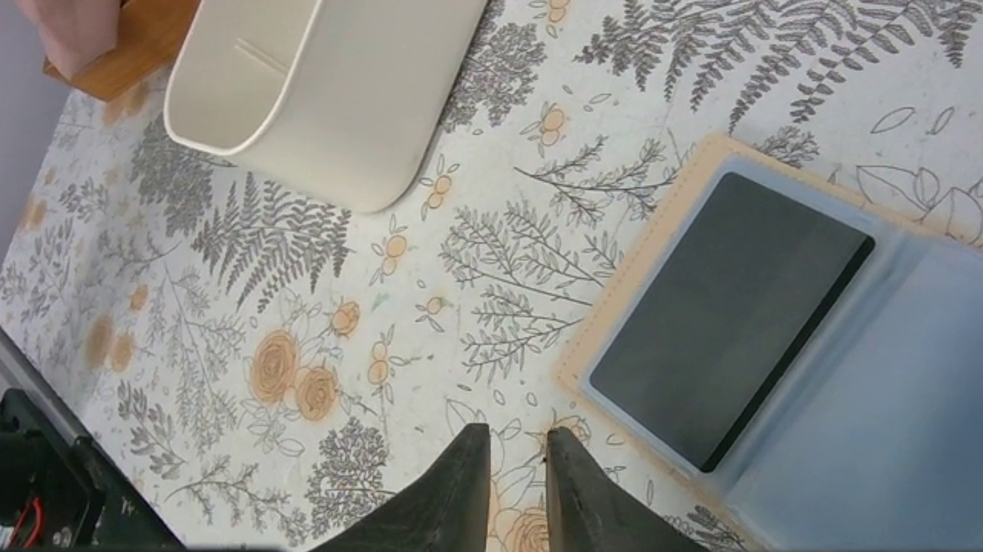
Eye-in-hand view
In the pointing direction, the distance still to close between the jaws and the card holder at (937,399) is 19 mm.
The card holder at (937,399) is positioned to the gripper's right.
